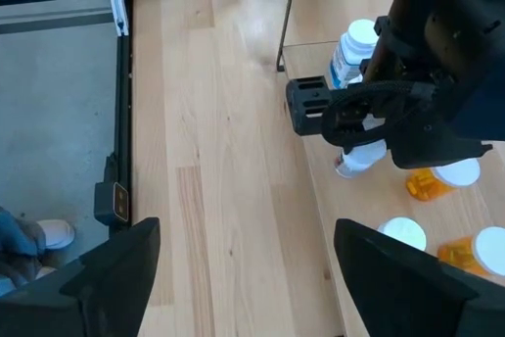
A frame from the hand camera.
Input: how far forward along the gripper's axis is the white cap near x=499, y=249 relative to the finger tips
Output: The white cap near x=499, y=249 is 6.1in ahead.
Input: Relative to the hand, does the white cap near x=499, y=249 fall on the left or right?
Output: Right!
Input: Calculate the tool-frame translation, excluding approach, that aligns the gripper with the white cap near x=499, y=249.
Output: You'd move 9.8in to the right and 4.4in down.
